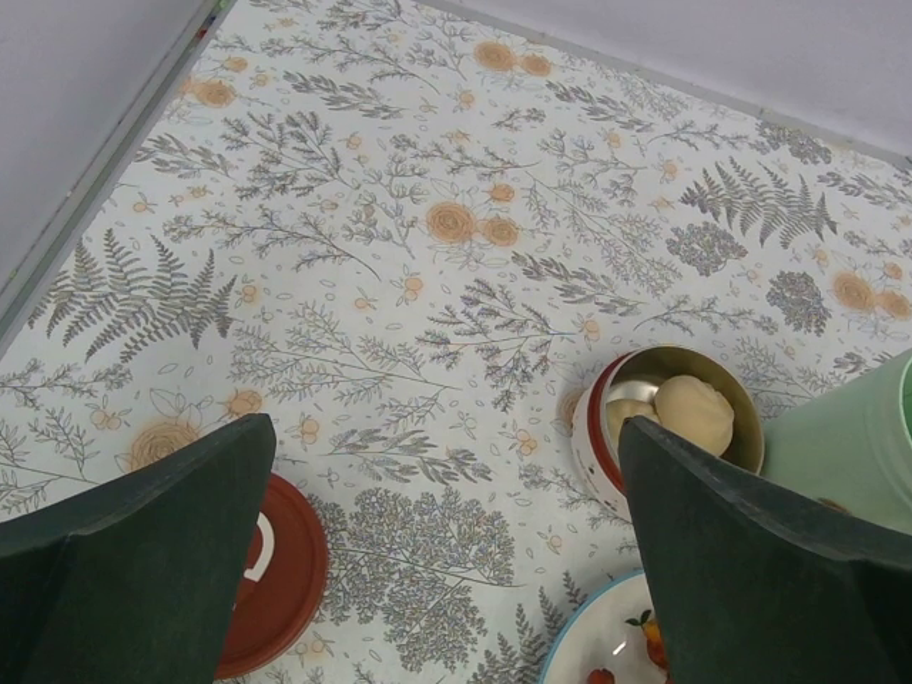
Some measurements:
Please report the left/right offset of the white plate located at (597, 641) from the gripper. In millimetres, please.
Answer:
86 to the right
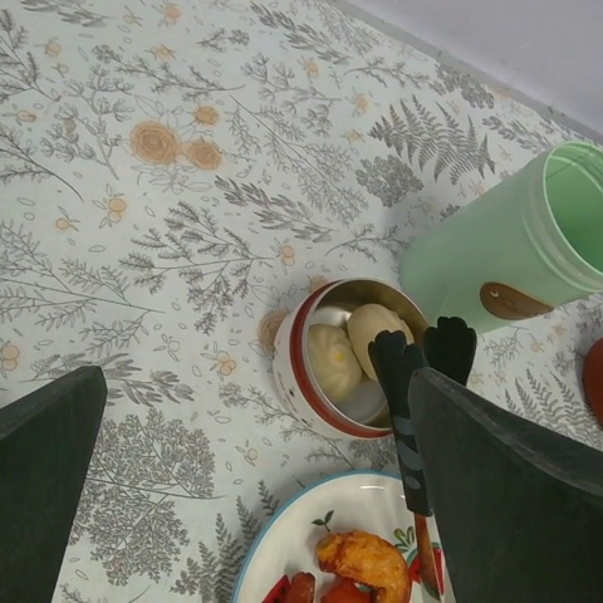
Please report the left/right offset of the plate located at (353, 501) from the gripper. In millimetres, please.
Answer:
66 to the right
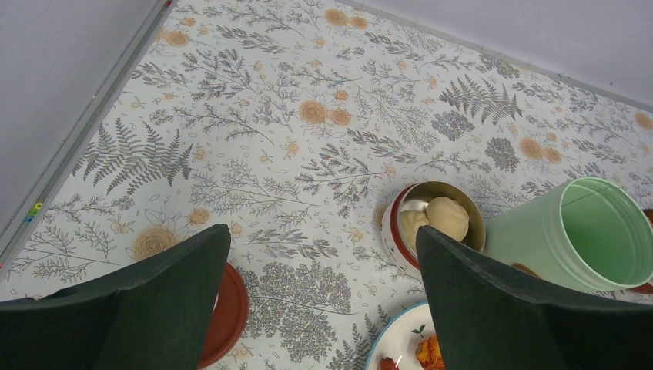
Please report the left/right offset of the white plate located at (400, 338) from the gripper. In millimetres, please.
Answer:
81 to the right
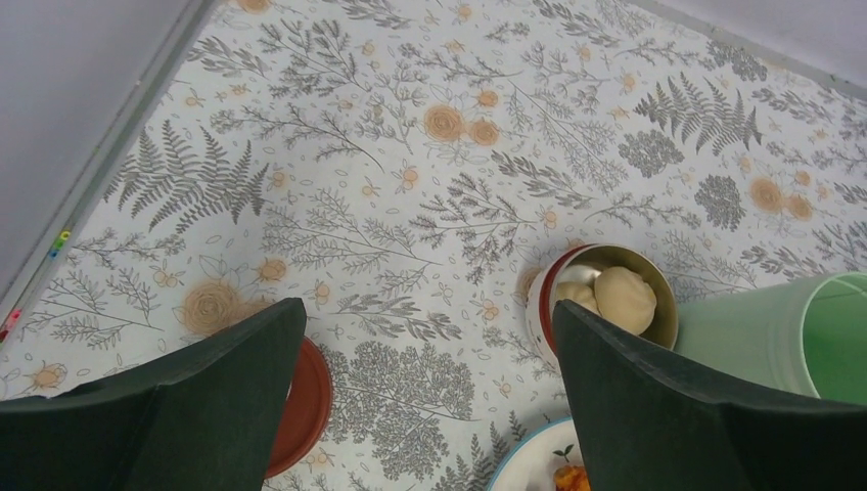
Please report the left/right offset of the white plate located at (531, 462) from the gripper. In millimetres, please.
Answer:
78 to the right
